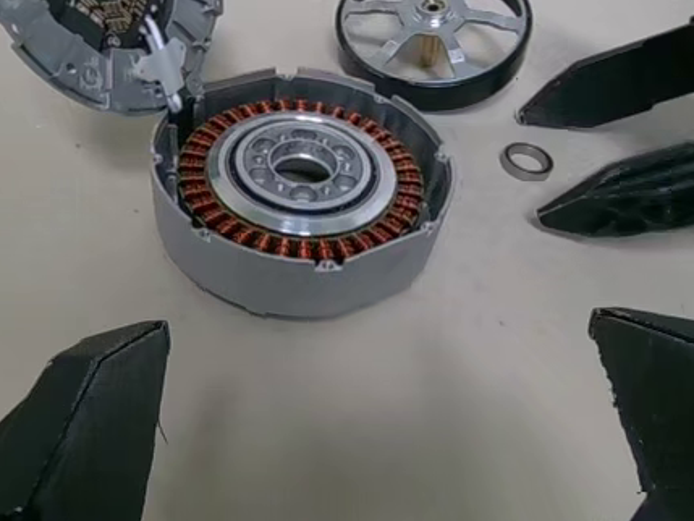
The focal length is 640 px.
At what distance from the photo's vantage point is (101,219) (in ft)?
0.59

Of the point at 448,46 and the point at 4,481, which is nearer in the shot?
the point at 4,481

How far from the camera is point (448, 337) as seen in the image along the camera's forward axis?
17.8 centimetres

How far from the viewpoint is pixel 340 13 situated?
24.5cm

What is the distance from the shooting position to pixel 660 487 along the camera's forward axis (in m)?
0.09

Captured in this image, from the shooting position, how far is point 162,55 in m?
0.18

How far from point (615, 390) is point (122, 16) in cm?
15.1

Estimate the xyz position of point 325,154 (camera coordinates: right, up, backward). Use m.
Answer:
(-0.006, 0.031, -0.185)

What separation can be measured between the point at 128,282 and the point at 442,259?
3.61 inches

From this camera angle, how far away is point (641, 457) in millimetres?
94

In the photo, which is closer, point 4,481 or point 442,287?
point 4,481

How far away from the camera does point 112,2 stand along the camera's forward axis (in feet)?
0.55

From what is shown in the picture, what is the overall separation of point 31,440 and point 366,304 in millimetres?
117

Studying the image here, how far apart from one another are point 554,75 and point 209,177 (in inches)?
6.58

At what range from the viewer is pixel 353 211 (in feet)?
0.56

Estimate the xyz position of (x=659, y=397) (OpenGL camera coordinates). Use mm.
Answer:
(42, -19, -89)

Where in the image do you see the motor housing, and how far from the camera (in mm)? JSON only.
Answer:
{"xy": [301, 206], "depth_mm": 167}

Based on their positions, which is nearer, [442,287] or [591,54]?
[442,287]
